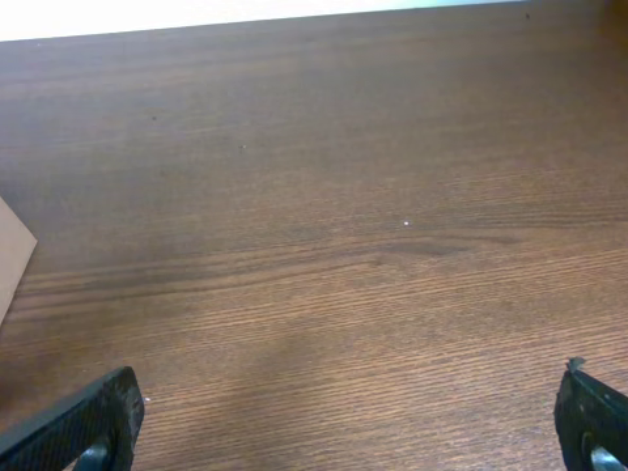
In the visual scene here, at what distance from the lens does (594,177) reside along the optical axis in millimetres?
324

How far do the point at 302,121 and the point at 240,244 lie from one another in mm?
155

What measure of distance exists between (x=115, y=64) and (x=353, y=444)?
0.471 meters

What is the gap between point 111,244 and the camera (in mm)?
304

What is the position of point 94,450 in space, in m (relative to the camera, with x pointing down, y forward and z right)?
(0.041, 0.085, -0.042)

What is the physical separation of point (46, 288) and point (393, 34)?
1.487 ft

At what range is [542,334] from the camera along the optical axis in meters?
0.236

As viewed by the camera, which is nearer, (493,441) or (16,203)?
(493,441)

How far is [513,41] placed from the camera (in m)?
0.494

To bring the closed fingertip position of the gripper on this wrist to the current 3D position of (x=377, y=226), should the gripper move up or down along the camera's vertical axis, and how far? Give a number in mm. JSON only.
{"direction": "up", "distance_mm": 41}

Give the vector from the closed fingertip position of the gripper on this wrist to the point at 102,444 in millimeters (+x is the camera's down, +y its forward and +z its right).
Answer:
(6, -10, -48)

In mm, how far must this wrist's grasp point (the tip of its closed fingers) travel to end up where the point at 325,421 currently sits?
133

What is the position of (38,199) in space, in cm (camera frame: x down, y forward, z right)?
(-2.7, 33.9, -20.8)

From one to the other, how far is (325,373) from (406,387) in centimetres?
4.4

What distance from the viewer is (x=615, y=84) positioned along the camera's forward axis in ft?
1.377

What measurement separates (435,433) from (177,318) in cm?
15.9

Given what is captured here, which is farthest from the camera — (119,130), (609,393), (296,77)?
(296,77)

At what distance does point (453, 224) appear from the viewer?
298 millimetres

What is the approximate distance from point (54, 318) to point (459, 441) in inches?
9.45

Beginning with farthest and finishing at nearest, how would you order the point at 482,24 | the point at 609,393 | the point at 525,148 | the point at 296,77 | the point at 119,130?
the point at 482,24 → the point at 296,77 → the point at 119,130 → the point at 525,148 → the point at 609,393

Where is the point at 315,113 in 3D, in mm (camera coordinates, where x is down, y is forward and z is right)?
(-116, 404, 3)

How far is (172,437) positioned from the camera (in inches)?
8.42

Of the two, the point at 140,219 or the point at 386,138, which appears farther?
the point at 386,138

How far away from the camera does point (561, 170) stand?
33.1cm

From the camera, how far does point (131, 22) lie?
1.782ft

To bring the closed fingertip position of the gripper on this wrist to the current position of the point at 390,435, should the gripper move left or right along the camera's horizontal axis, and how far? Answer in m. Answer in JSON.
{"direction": "right", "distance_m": 0.030}

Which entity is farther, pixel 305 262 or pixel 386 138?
pixel 386 138
